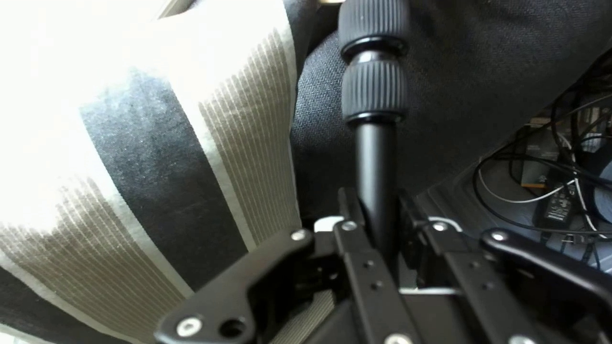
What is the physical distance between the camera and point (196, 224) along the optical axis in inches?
11.95

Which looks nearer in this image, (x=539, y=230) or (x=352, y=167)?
(x=352, y=167)

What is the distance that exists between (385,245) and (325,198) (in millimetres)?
365

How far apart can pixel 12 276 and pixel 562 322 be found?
1.106 ft

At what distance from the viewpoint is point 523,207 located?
66.7cm

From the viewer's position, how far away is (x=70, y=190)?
248 millimetres

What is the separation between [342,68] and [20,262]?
357 mm

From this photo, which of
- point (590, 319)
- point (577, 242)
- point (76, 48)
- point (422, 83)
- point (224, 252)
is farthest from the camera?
point (577, 242)

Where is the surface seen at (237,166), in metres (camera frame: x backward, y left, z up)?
(-0.295, 0.059, 0.005)

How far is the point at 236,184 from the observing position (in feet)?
1.005

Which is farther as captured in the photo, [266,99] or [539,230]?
[539,230]

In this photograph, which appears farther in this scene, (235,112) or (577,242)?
(577,242)

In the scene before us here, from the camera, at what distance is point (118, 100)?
0.251m

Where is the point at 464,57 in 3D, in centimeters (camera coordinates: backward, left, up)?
(-39.2, -17.5, 12.9)

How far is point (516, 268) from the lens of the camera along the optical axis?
0.109 m

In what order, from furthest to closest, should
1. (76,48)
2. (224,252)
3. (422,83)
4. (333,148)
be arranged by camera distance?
(333,148), (422,83), (224,252), (76,48)

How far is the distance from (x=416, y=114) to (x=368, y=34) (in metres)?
0.285

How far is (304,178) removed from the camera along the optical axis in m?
0.484

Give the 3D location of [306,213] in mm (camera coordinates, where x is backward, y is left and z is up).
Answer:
(-538, 2, -62)

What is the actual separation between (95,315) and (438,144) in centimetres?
42.5

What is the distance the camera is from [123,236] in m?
0.275

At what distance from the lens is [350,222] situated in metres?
0.129
